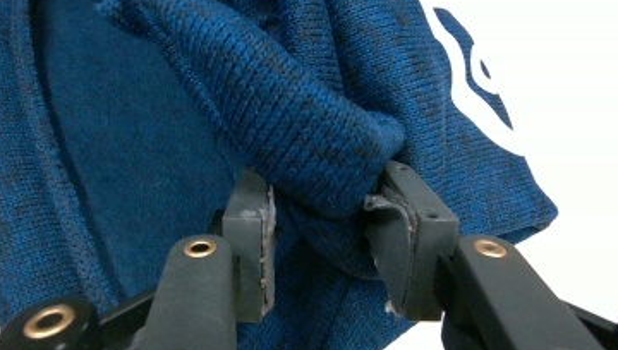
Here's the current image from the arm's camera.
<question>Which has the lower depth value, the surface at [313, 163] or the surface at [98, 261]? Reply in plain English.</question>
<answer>It's the surface at [313, 163].</answer>
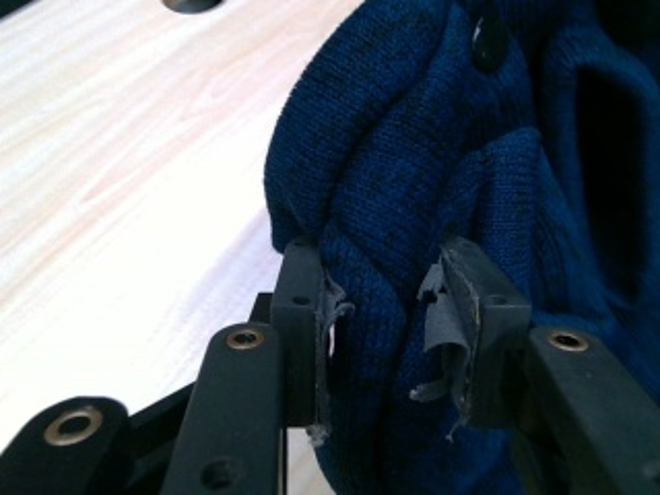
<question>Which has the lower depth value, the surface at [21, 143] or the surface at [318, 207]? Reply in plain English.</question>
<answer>It's the surface at [318, 207].</answer>
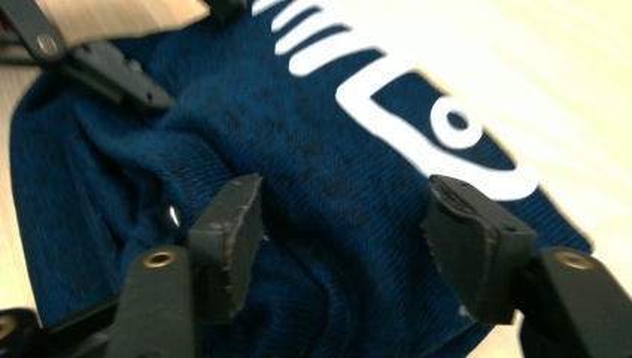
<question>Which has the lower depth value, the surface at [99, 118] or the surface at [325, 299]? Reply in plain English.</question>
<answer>It's the surface at [325, 299].</answer>
